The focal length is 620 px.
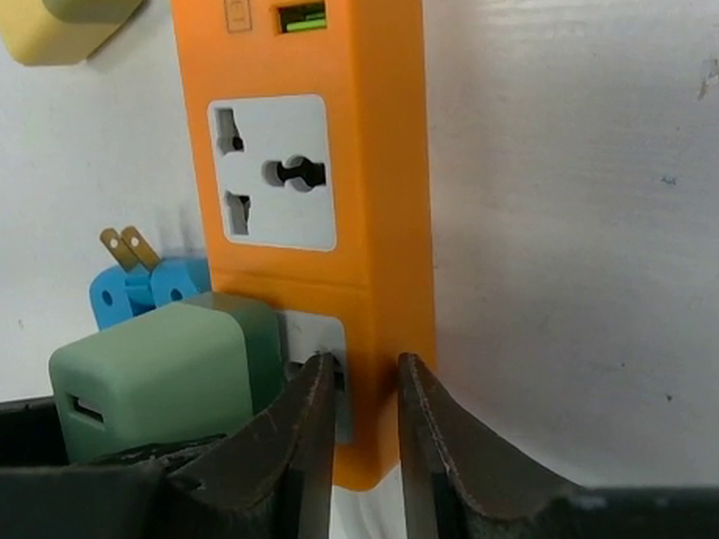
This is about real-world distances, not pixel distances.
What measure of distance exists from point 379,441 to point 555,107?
0.09m

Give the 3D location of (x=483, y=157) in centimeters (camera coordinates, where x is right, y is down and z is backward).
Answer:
(2.9, -2.6, -14.4)

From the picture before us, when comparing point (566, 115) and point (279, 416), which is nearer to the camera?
point (279, 416)

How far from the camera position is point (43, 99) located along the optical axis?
236 millimetres

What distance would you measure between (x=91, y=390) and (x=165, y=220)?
0.11 meters

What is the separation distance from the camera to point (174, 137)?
0.661 feet

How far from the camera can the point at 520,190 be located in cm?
14.1

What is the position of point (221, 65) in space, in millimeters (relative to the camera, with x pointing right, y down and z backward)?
(-30, -44, -136)

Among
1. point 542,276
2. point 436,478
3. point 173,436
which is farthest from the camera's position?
point 542,276

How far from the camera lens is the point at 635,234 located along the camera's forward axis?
0.425ft

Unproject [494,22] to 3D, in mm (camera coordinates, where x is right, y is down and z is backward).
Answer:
(29, -53, -134)

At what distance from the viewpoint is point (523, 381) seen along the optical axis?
0.508 feet

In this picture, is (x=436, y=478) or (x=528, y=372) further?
(x=528, y=372)

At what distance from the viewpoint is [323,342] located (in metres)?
0.14

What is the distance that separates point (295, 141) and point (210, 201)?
0.099 ft

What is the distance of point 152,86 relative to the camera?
20.0cm

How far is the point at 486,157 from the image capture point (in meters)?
0.14

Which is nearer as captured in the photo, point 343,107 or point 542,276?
point 343,107

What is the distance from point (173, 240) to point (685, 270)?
16.1cm

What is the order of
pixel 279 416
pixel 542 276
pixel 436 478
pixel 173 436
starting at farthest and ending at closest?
pixel 542 276 → pixel 173 436 → pixel 279 416 → pixel 436 478

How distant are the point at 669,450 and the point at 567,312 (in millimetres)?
39

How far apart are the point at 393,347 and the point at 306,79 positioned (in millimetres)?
62

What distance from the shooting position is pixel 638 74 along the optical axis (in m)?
0.12
